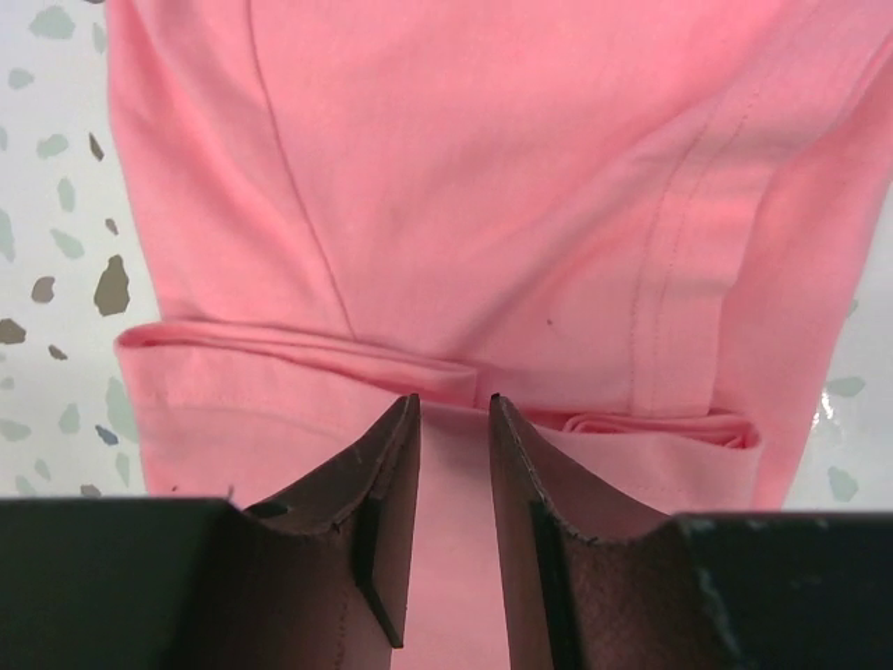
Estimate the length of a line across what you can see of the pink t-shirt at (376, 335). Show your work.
True size ≈ 22.8 cm
Edges: (122, 335), (836, 335)
Size in pixels = 836 - 122 = 714 px
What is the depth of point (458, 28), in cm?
14.7
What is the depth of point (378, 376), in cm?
17.6
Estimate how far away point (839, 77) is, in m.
0.13
